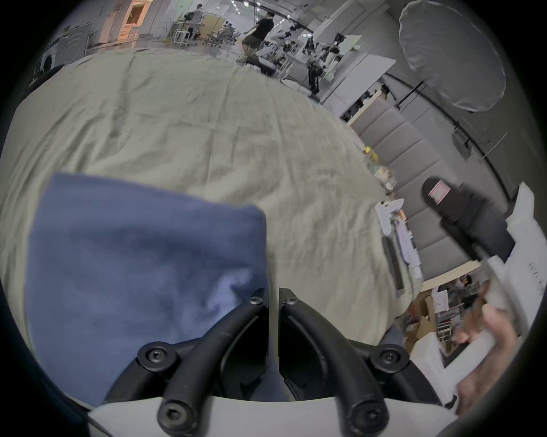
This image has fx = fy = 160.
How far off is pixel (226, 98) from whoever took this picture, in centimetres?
29.7 centimetres.
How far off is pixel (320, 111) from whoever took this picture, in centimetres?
73.2 centimetres.
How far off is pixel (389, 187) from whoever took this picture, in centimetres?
58.5 centimetres.
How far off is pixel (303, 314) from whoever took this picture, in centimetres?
7.3 centimetres.
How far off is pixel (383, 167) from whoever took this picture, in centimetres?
65.4 centimetres.
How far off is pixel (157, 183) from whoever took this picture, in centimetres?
14.0 centimetres.
